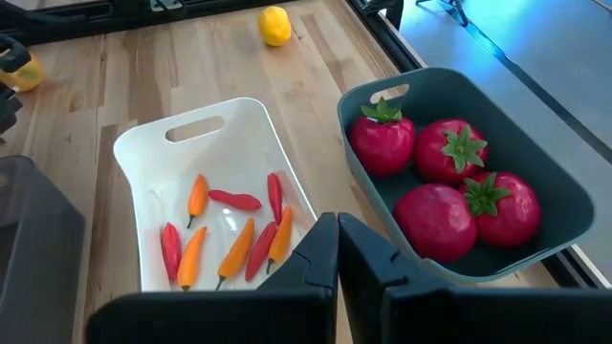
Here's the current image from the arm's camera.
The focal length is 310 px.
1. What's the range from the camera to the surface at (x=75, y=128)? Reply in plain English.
Seen from the camera, the surface at (x=75, y=128) lies at a depth of 38.7 centimetres.
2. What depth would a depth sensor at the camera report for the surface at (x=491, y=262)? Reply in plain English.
From the lens, the surface at (x=491, y=262) is about 27.0 centimetres away.
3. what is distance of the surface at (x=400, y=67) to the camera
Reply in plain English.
Judging by eye, the surface at (x=400, y=67) is 44.3 centimetres from the camera.
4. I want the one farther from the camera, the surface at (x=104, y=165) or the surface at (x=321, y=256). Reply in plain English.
In this photo, of the surface at (x=104, y=165) and the surface at (x=321, y=256), the more distant one is the surface at (x=104, y=165).
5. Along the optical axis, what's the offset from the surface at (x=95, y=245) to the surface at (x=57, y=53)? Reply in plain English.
The difference in camera distance, the surface at (x=57, y=53) minus the surface at (x=95, y=245), is 17.5 centimetres.
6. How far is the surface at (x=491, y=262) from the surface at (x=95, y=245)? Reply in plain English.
The segment joining the surface at (x=491, y=262) and the surface at (x=95, y=245) has a length of 37.1 centimetres.
